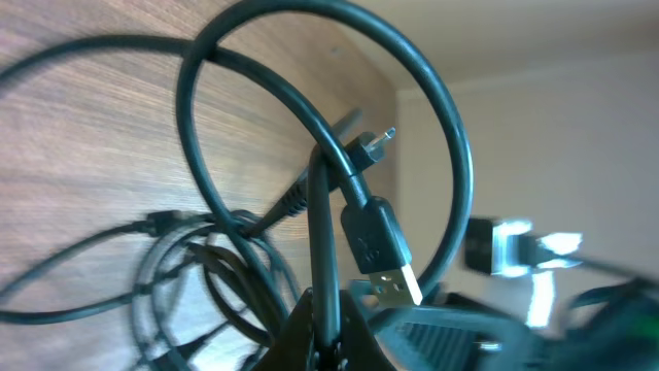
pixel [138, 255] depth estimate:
293 mm
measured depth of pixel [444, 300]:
249 mm
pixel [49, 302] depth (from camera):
237 mm
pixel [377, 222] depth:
111 mm
